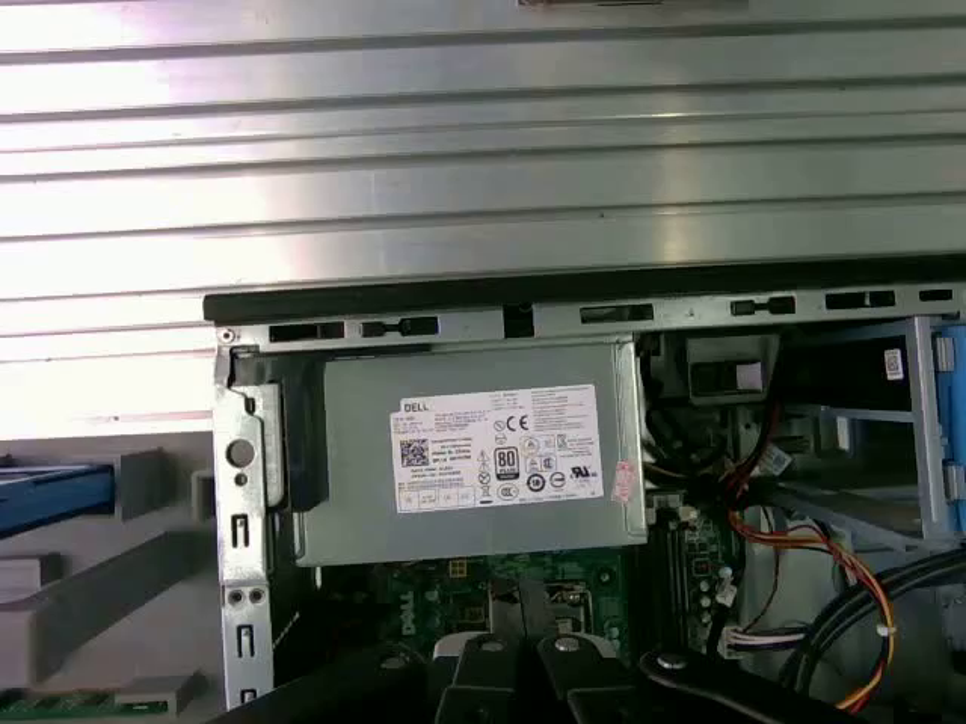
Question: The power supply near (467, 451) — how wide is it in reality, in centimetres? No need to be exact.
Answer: 8cm wide.

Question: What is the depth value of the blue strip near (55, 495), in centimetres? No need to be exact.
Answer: About 29cm from the camera.

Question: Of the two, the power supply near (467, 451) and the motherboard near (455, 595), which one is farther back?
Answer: The motherboard is the more distant one.

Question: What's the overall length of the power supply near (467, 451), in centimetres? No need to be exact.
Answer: I'd say 12cm.

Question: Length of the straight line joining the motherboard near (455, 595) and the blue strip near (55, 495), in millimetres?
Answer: Around 217mm, point to point.

